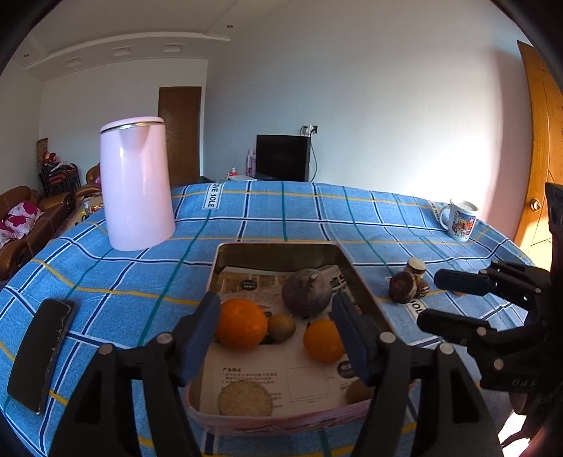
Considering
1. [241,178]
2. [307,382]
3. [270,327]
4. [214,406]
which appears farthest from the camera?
[241,178]

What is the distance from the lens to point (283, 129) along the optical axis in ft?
6.503

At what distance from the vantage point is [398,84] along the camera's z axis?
3.127 ft

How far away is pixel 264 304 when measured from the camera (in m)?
0.226

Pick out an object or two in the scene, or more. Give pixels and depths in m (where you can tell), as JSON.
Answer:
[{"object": "pink metal tray", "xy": [278, 250], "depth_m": 0.265}, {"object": "printed mug", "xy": [457, 220], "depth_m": 0.417}, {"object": "dark purple round fruit", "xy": [307, 292], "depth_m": 0.191}, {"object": "small brown fruit", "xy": [282, 327], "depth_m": 0.175}, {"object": "tall pink kettle", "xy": [135, 183], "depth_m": 0.276}, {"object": "black phone", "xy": [42, 353]}]

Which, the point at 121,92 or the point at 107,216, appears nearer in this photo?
the point at 107,216

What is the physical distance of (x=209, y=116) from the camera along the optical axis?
3.445 metres

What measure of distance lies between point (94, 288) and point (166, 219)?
18.0cm

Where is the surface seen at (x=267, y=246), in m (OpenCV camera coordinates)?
(-0.010, 0.007, 0.262)

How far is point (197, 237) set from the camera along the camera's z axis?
359mm

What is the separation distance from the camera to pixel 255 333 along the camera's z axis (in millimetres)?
161

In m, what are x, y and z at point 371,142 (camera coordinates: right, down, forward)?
(0.672, -0.685, 1.290)

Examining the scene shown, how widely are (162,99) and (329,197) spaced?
14.023ft

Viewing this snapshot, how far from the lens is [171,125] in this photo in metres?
3.389

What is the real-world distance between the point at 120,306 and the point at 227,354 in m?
0.138

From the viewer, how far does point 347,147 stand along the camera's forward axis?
146.0 centimetres

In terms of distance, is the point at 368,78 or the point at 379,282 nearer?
the point at 379,282

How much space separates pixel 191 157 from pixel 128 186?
4.282m
